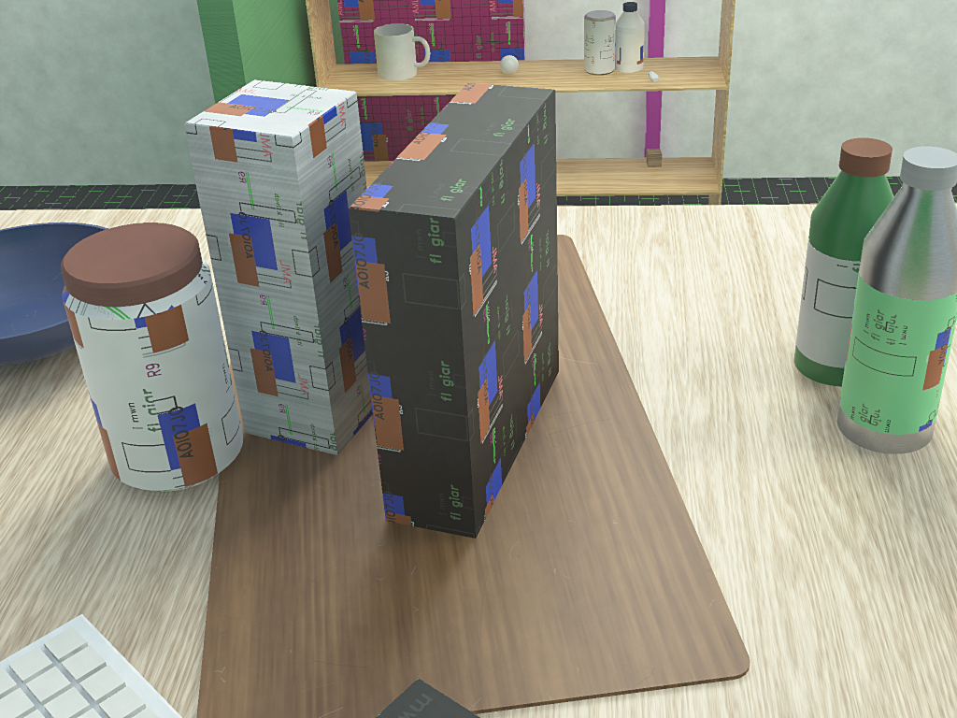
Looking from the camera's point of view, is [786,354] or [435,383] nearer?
[435,383]

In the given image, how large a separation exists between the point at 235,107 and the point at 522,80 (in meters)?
1.899

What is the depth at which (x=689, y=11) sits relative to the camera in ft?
9.575

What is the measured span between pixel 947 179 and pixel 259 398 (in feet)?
1.394

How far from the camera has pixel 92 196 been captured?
10.667 feet

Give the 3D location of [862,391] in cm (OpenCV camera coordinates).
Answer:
(23.2, 2.0, 70.7)

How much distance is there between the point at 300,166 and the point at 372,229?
8.4 centimetres

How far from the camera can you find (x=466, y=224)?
22.61 inches

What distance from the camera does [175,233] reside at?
0.684 metres

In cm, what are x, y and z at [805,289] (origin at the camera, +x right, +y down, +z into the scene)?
(21.5, -4.6, 76.9)

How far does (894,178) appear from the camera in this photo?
310.6cm

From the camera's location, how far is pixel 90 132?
127.11 inches

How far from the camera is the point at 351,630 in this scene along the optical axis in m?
0.613

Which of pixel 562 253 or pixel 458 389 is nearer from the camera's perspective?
pixel 458 389

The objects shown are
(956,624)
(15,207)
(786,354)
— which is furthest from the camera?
(15,207)

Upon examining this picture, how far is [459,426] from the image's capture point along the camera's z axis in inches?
24.64

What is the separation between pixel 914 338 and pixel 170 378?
428 mm

